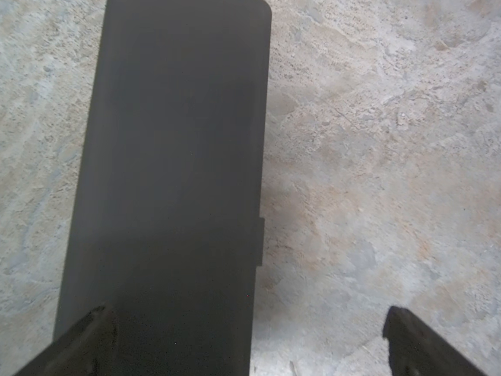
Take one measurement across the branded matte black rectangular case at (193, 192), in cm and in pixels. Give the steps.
Physical size ≈ 6.6 cm
Endpoints: (78, 180), (259, 199)
Size in the image = √((259 - 78)² + (199 - 180)²) = 182 px
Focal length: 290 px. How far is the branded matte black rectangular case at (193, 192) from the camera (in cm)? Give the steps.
Depth = focal length · physical size / size in the image = 290 · 6.6 / 182 = 10.5 cm
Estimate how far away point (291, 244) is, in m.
0.139
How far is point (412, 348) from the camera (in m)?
0.082
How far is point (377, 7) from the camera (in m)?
0.168
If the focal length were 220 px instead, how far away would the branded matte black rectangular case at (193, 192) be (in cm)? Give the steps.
Depth = focal length · physical size / size in the image = 220 · 6.6 / 182 = 8.0 cm
